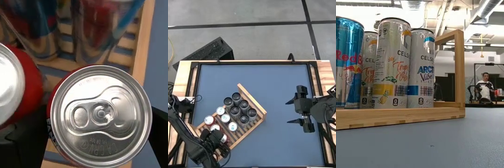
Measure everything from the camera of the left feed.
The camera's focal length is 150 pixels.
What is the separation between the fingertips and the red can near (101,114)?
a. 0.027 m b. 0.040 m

a.

